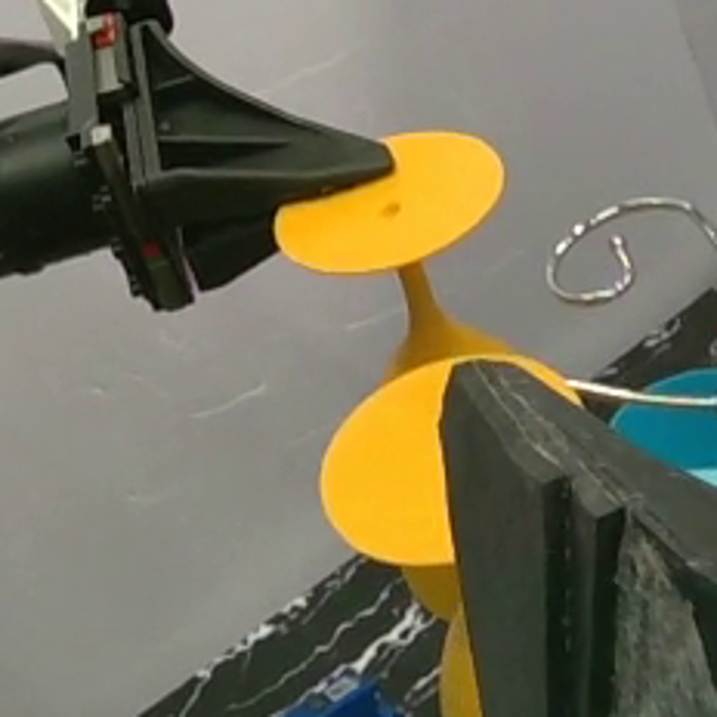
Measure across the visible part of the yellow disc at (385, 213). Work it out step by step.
True size ≈ 7.3 cm
Edges: (306, 266), (490, 146)
Size in pixels = √((490 - 306)² + (266 - 146)²) = 220 px
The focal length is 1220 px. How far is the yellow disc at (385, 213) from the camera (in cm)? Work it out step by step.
Distance from the camera = focal length × true size / size in pixels = 1220 × 7.3 / 220 = 40.5 cm
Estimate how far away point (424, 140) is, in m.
0.41
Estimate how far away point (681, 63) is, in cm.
97.7
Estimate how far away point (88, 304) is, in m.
0.82
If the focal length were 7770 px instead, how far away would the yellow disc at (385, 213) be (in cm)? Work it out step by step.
Distance from the camera = focal length × true size / size in pixels = 7770 × 7.3 / 220 = 257.8 cm
